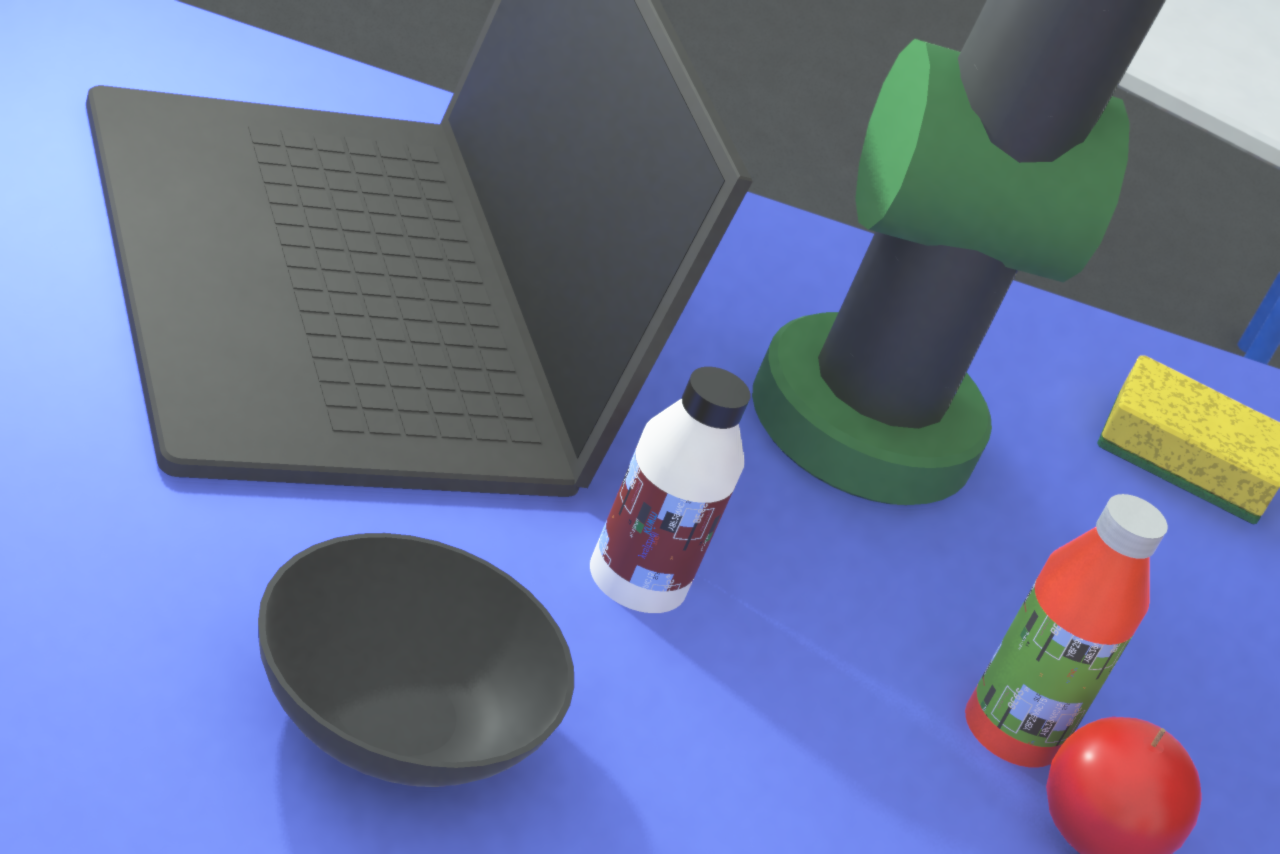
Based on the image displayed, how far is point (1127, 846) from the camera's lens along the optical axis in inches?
44.91

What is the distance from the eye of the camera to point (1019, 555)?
1.347m

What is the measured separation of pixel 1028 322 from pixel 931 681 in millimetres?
368

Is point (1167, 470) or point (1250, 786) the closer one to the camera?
point (1250, 786)

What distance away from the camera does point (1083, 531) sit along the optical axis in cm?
138.4

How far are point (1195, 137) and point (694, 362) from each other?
2599 millimetres

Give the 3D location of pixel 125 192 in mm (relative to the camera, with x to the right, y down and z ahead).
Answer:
(-275, -126, 1324)

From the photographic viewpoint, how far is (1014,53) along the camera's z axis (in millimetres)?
1203

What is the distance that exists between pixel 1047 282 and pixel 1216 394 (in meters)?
1.871

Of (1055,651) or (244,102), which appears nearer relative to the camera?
(1055,651)

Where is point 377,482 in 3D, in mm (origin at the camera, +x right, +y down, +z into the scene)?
(-129, 27, 1216)

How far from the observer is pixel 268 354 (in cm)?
125.5

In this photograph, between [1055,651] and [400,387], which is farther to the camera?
[400,387]

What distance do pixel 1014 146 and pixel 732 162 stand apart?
16.1cm

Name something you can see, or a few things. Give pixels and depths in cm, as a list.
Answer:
- bowl (413,658): 112.9 cm
- bottle (1067,636): 116.4 cm

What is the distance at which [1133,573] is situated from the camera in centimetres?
115.1

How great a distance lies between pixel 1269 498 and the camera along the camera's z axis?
4.695 feet

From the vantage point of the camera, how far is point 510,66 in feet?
4.587
